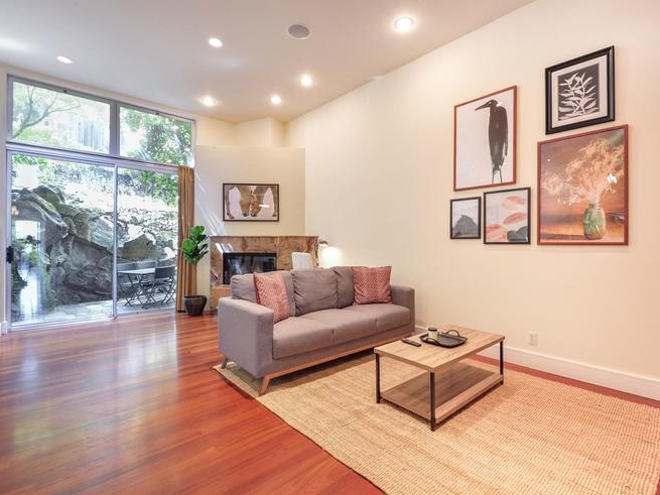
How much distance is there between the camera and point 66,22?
3551mm

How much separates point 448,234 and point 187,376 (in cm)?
307

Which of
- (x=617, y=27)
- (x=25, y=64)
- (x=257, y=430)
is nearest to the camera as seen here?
(x=257, y=430)

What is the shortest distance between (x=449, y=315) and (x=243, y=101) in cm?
468

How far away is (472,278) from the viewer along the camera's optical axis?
3.49m

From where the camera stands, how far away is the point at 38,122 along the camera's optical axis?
4749mm

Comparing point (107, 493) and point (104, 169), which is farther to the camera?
point (104, 169)

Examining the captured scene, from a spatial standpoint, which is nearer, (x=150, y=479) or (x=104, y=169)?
(x=150, y=479)

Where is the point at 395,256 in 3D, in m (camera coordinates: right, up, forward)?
(0.89, -0.12, 4.32)

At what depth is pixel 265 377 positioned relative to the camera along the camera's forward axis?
2631 mm

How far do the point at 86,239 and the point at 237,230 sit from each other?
7.25 ft

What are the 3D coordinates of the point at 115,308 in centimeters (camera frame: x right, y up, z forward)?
(-346, -100, 542)

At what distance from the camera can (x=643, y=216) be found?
7.89 feet

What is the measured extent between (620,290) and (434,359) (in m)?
1.76

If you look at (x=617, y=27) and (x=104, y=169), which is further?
(x=104, y=169)

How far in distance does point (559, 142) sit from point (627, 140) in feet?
1.55

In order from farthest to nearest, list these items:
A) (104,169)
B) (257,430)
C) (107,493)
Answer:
(104,169) → (257,430) → (107,493)

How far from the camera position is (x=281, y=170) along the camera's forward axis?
5962 millimetres

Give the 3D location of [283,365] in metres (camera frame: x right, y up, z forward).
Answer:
(-0.38, -0.99, 2.74)

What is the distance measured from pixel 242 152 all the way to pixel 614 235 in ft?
17.8

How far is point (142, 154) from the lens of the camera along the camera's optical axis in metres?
5.57

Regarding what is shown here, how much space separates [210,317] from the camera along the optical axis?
5.45 metres

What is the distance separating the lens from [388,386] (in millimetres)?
2687
